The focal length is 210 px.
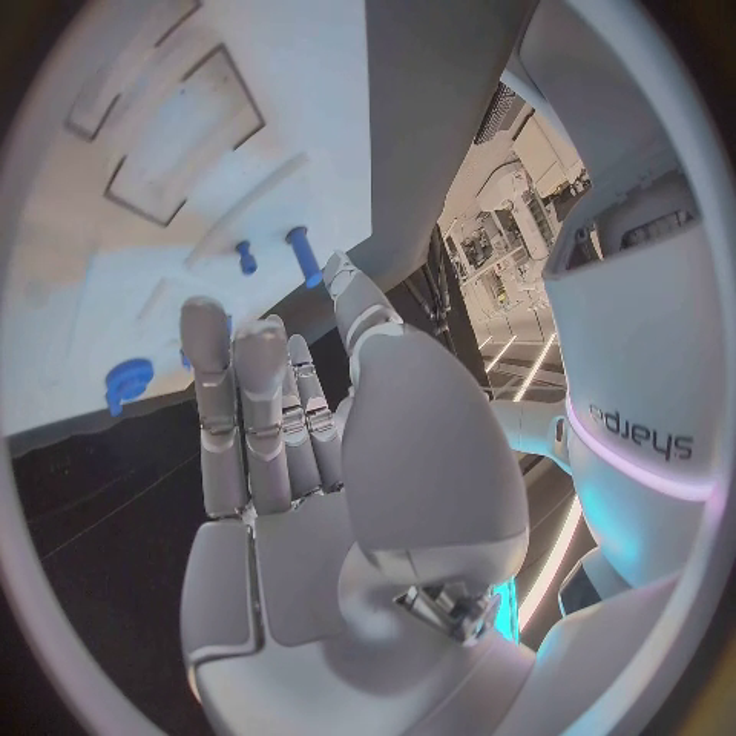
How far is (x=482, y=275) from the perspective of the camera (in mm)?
2843

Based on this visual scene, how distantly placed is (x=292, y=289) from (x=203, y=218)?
0.171m

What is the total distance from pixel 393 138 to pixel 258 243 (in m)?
0.133

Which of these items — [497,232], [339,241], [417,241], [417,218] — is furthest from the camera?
[497,232]

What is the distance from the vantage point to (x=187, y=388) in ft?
1.028

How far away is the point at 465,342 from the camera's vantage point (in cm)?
128.4

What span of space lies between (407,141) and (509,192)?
8.975 ft

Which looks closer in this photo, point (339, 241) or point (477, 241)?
point (339, 241)

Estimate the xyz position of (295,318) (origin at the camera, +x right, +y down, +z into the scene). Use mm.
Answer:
(-126, -77, 387)

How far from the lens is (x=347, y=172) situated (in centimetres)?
14.0

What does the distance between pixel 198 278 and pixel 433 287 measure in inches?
28.16

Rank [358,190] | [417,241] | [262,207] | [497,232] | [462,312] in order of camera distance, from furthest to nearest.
[497,232]
[462,312]
[417,241]
[358,190]
[262,207]

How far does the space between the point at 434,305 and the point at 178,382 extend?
73.3cm

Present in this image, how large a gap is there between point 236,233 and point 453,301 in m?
1.367

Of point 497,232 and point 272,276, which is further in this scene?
point 497,232

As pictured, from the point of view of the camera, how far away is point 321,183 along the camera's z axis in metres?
0.136

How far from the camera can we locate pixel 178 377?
0.842 feet

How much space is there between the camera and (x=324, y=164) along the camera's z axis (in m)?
0.121

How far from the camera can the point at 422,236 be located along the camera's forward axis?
394 millimetres

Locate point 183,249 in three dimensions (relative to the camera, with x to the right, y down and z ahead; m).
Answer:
(-0.123, -0.066, 0.104)

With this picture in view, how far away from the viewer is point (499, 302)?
2.802m

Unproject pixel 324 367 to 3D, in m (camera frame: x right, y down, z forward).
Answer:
(-0.119, -0.001, 0.680)

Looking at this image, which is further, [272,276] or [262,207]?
[272,276]
